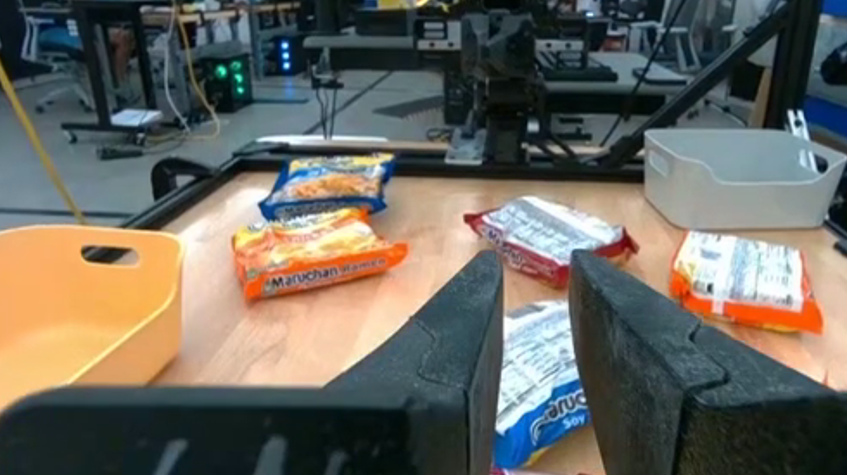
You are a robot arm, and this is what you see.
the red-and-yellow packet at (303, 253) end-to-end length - 120 mm
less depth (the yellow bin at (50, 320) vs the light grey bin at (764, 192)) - the yellow bin
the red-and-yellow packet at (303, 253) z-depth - 472 mm
